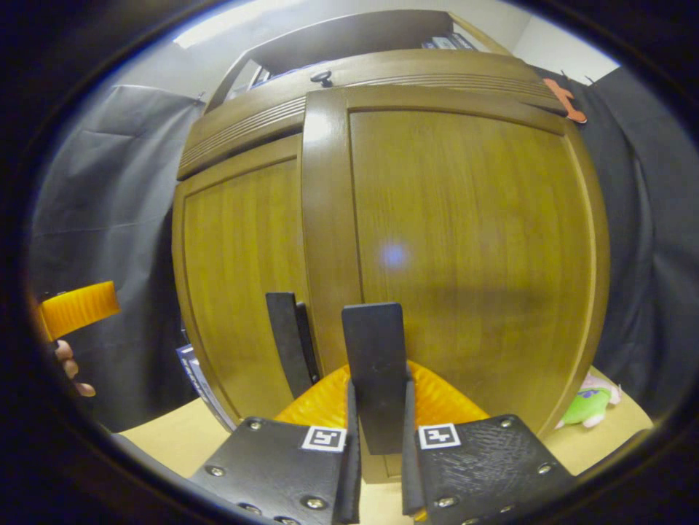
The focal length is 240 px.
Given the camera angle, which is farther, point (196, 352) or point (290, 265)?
point (196, 352)

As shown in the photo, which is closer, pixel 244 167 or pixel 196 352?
pixel 244 167

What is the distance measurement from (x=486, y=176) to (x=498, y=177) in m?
0.010

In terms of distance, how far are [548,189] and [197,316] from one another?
1.509 ft

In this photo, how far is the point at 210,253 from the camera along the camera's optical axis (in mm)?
274

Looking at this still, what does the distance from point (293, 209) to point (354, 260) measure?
0.121m

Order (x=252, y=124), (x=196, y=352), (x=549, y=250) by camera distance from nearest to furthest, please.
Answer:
(x=549, y=250) → (x=252, y=124) → (x=196, y=352)

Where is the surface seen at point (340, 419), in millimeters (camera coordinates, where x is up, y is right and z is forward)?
(-73, -6, 76)

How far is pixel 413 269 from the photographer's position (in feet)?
0.482

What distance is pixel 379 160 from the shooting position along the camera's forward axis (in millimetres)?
145

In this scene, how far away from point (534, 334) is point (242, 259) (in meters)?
0.311

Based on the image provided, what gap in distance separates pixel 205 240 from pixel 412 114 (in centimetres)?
29.0

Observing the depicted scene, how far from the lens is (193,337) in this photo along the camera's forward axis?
30.4cm

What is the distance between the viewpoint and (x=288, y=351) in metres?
0.211

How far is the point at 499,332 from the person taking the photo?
0.141 metres

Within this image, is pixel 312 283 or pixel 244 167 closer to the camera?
pixel 312 283

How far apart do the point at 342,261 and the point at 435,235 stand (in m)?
0.064

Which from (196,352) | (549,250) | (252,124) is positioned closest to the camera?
(549,250)

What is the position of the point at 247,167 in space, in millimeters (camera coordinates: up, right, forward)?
(130, -127, 244)

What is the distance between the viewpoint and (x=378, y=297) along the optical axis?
5.92 inches

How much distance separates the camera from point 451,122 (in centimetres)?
13.6

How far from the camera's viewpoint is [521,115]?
127 mm

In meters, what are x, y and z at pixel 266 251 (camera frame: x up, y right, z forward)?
(0.013, -0.092, 0.247)
